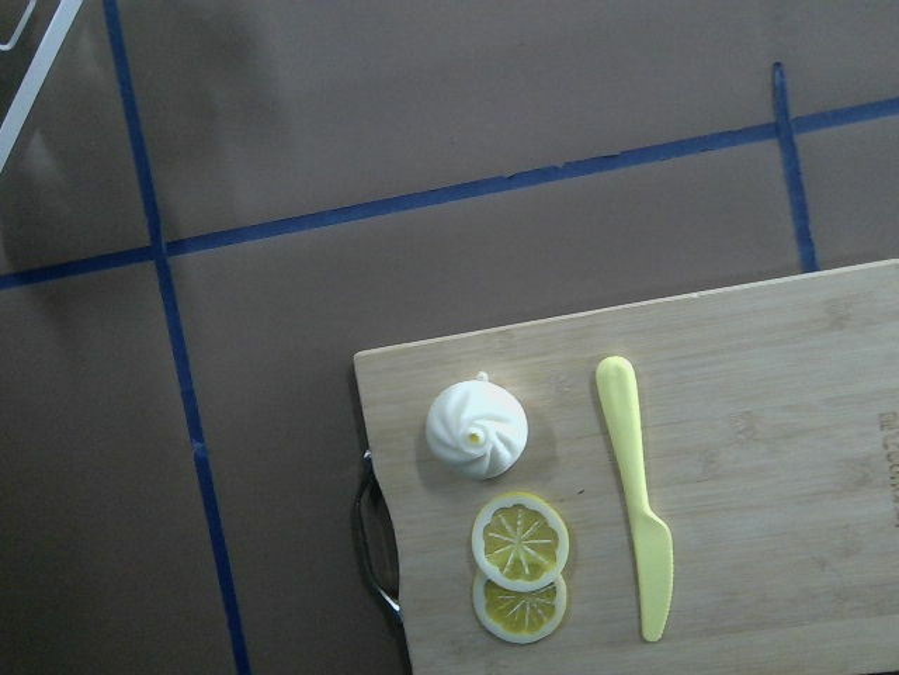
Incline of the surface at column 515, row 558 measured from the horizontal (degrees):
7
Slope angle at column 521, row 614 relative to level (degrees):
2
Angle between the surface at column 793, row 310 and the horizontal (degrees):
1
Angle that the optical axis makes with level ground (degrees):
83
